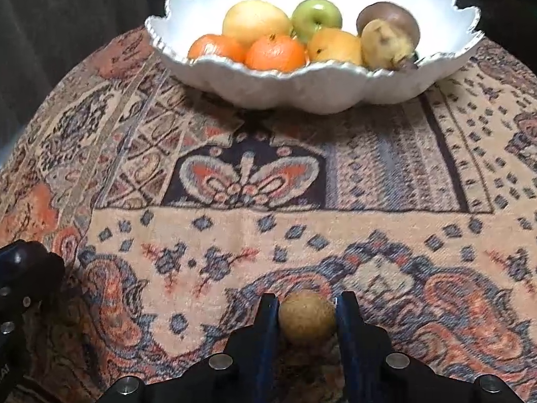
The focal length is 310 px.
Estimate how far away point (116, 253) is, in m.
0.162
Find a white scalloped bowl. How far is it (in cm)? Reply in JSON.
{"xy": [323, 88], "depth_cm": 15.8}
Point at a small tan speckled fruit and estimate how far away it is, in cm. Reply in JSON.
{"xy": [306, 315], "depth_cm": 10.6}
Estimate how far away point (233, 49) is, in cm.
20.4
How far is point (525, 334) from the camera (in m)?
0.128
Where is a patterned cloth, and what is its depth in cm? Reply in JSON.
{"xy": [450, 205], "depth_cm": 17.4}
